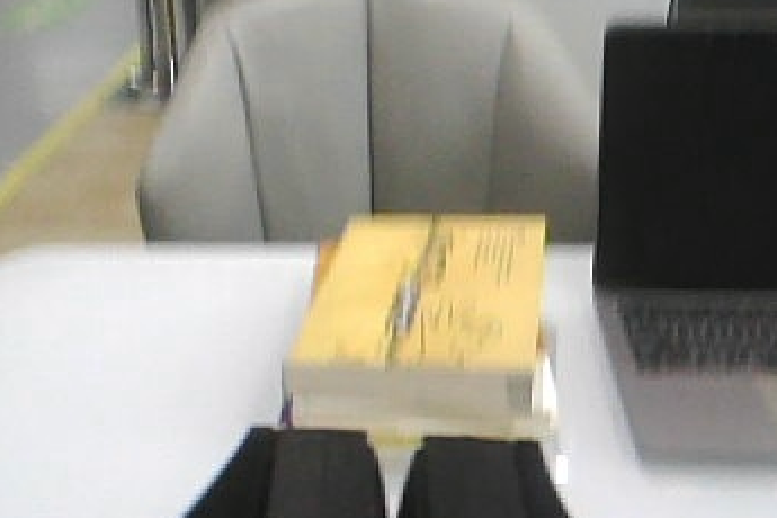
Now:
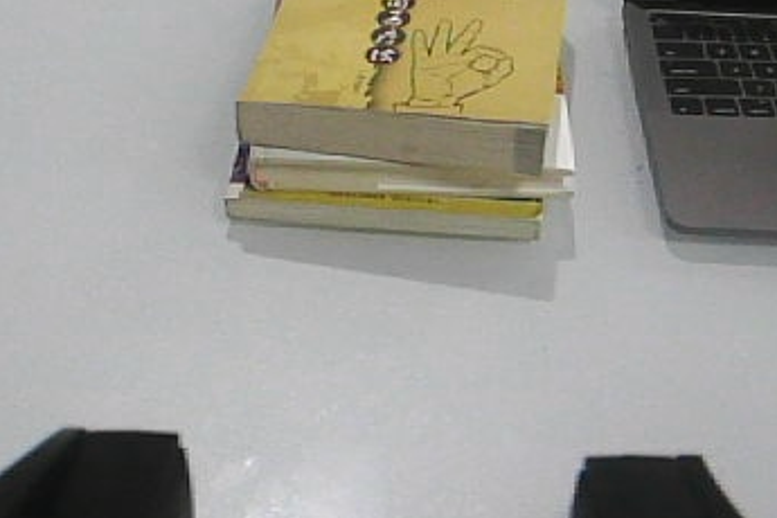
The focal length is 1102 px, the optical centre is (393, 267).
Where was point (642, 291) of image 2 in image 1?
[622, 509]
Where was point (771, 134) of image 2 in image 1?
[721, 385]
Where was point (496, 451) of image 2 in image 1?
out of view
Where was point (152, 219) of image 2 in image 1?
[211, 466]
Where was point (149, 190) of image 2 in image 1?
[208, 444]
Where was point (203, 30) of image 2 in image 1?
[250, 324]
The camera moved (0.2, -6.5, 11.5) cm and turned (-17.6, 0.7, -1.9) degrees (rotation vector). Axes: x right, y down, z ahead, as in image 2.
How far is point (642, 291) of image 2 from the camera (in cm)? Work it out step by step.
Match in image 1: (622, 509)
Lens distortion: small
With the camera's turn undone = (622, 509) rotated by (17.6, -0.7, 1.9) degrees = (601, 173)
Disparity in y = 173 − 291 = -118 px
Pixels from centre = 173 − 267 = -94 px
Depth = (focal length × move down − pixels from centre × move ahead) / disparity = (1102 × (-6.5) − (-94) × 11.5) / (-118) = (-7163 − (-1081)) / (-118) = -6082 / (-118) = 51.5 cm
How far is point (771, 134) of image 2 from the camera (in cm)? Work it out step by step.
Match in image 1: (721, 385)
Lens distortion: small
With the camera's turn undone = (721, 385) rotated by (17.6, -0.7, 1.9) degrees = (712, 54)
Disparity in y = 54 − 134 = -80 px
Pixels from centre = 54 − 267 = -213 px
Depth = (focal length × move down − pixels from centre × move ahead) / disparity = (1102 × (-6.5) − (-213) × 11.5) / (-80) = (-7163 − (-2449.5)) / (-80) = -4713.5 / (-80) = 58.9 cm
